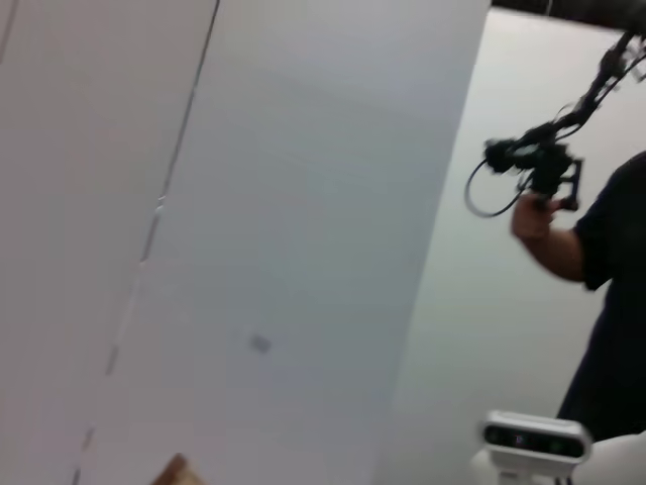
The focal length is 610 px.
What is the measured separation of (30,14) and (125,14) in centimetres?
17.9

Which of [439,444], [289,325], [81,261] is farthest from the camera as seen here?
[439,444]

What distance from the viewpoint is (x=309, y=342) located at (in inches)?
36.00

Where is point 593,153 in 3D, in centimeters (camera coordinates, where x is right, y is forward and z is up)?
(87.0, 195.3, 29.0)

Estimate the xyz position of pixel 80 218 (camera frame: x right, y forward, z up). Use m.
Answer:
(-0.269, 0.706, 0.030)

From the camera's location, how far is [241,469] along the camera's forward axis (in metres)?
0.897

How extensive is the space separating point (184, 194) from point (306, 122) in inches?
8.64

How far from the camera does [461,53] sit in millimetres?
941

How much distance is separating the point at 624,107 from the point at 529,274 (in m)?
0.603

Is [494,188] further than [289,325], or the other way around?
[494,188]

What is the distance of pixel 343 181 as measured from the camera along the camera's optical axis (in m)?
0.936

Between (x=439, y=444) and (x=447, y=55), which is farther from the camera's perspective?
(x=439, y=444)

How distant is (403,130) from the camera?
0.936m

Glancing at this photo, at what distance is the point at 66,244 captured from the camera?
2.253ft

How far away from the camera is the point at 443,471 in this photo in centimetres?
192.4

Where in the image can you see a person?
[624,323]

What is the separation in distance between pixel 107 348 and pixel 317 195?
0.376m

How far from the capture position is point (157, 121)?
2.830 feet
